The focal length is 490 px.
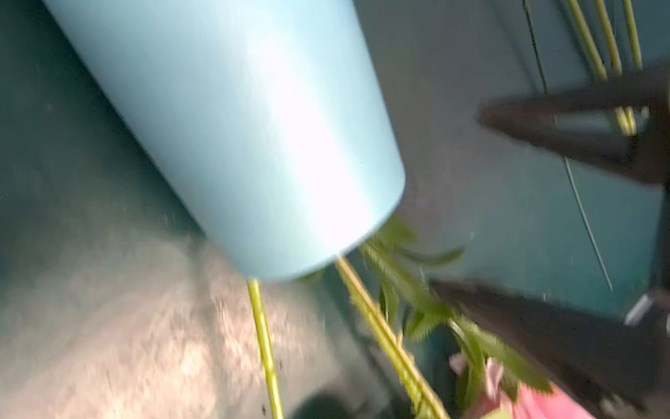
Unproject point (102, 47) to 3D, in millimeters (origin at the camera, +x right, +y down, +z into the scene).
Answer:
(-65, -41, 123)

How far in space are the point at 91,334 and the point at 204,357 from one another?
1.88 inches

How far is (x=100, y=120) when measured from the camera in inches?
6.67

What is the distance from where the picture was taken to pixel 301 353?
0.767 feet

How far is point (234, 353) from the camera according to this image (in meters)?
0.211

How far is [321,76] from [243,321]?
11.3cm

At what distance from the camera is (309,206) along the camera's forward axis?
15.2 centimetres

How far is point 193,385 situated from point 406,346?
11.7 centimetres

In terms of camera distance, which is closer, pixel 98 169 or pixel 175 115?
pixel 175 115

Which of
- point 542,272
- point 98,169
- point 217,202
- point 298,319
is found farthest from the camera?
point 542,272

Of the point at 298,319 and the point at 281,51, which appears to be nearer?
the point at 281,51

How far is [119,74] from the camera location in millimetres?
128

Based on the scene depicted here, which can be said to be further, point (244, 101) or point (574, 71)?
point (574, 71)

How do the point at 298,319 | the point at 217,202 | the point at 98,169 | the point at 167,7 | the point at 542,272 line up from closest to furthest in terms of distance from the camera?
1. the point at 167,7
2. the point at 217,202
3. the point at 98,169
4. the point at 298,319
5. the point at 542,272

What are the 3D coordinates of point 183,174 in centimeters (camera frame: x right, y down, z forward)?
(-4.8, -1.0, 14.7)

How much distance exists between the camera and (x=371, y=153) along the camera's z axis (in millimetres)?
161

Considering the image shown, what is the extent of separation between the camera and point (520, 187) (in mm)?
338

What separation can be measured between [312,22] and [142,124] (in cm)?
5.8

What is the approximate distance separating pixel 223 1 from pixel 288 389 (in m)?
0.166

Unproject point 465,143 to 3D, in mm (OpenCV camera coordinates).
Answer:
(71, -36, 304)

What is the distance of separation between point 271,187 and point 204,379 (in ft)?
0.318

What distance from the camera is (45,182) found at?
15.9 centimetres

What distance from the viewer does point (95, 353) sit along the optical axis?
0.174m
